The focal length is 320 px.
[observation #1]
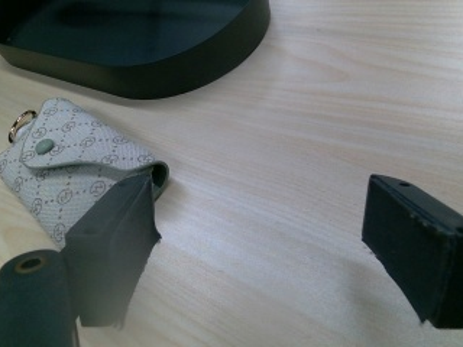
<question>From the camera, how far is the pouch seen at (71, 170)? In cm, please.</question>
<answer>16.3</answer>
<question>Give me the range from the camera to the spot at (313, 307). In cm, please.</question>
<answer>12.4</answer>
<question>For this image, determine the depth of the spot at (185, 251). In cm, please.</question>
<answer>15.0</answer>
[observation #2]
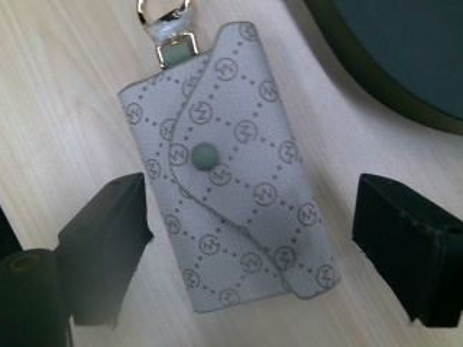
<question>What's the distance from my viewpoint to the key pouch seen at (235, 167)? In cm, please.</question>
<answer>11.7</answer>
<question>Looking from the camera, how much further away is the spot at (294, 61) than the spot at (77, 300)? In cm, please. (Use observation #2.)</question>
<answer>6.9</answer>
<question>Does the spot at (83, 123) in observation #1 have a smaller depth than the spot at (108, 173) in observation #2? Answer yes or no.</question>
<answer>No</answer>
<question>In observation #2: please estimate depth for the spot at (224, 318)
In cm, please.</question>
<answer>15.1</answer>
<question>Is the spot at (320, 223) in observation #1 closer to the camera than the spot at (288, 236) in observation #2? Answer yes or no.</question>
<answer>No</answer>
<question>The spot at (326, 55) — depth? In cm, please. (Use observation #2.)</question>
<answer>13.4</answer>
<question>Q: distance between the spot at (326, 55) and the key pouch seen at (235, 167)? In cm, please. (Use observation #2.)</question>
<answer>6.4</answer>
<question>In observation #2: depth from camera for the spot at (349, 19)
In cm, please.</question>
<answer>10.5</answer>
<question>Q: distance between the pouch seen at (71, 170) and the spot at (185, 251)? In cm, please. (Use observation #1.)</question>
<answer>7.4</answer>
